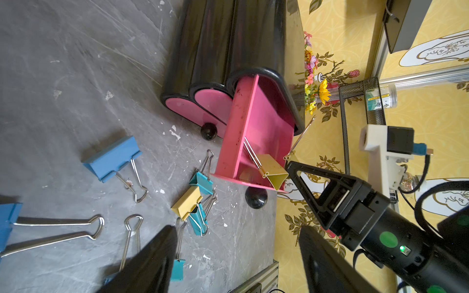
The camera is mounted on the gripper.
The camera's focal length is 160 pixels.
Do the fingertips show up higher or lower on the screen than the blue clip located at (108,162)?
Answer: lower
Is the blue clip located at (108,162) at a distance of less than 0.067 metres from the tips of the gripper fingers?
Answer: no
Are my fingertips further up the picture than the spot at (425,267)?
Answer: yes
